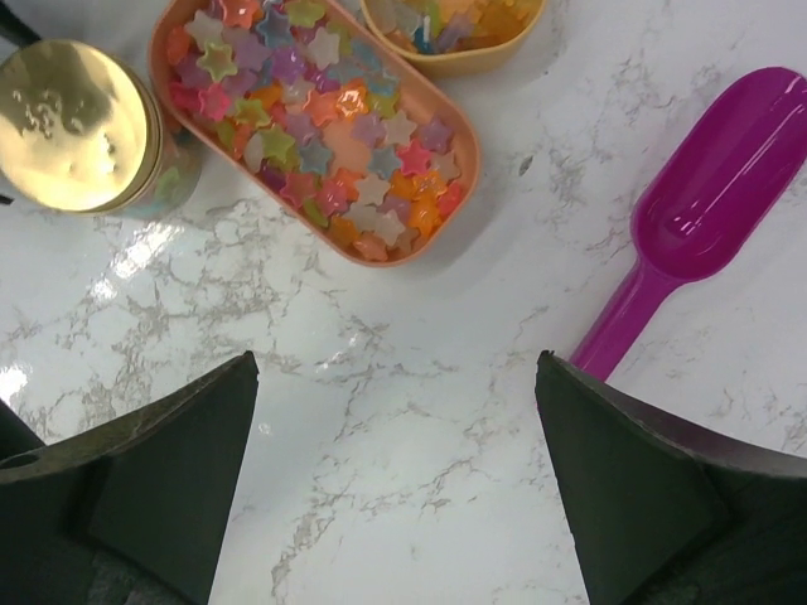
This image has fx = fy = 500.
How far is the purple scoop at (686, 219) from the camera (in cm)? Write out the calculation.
Real size ~ 6.0 cm
Edge pixels: (646, 189), (734, 255)
Apparent size = sqrt((734 - 646)**2 + (255 - 189)**2) = 110 px
Depth = focal length * real size / apparent size = 500 * 6.0 / 110 = 27.3 cm
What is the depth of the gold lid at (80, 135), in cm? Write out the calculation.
Real size ~ 8.0 cm
Edge pixels: (80, 43), (80, 211)
Apparent size = 211 - 43 = 168 px
Depth = focal length * real size / apparent size = 500 * 8.0 / 168 = 23.8 cm
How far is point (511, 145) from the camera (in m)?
0.308
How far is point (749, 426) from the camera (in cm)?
32.6
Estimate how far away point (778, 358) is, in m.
0.321
